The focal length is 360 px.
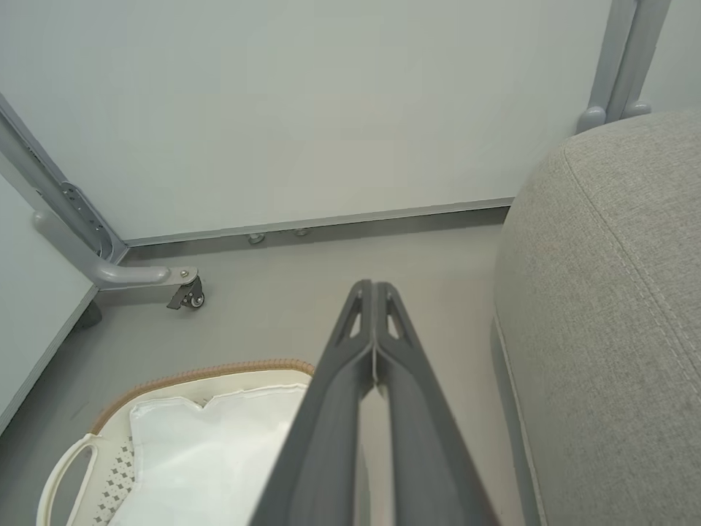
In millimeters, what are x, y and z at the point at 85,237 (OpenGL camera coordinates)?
(-536, 52, -725)

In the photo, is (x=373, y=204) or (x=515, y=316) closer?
(x=515, y=316)

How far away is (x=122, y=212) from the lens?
0.747 meters

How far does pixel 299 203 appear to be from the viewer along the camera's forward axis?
701mm

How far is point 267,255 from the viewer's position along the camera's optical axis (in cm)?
79.8

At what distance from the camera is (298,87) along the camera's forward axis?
548mm

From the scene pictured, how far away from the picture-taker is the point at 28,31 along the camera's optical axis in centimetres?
50.7

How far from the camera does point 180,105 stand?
580 mm

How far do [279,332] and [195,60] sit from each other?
1.482 ft

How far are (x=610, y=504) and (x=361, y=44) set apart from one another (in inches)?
21.95

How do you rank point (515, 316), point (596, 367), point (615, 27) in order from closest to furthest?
point (596, 367) < point (515, 316) < point (615, 27)

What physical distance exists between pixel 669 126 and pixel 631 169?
0.068 metres

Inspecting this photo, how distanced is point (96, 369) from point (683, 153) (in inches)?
34.43

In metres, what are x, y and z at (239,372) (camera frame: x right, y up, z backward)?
(-0.133, -0.132, -0.430)

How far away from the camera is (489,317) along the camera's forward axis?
57.3cm

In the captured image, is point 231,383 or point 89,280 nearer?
point 231,383

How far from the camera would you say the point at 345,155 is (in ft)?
2.047

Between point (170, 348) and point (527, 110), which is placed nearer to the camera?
point (527, 110)

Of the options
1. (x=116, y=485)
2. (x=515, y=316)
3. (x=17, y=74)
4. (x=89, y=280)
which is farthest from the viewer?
(x=89, y=280)

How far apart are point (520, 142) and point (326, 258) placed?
41.9cm

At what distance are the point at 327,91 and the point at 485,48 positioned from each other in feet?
0.775

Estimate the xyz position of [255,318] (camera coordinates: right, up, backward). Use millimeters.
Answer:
(-176, -103, -673)

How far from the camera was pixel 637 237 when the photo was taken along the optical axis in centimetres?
22.2
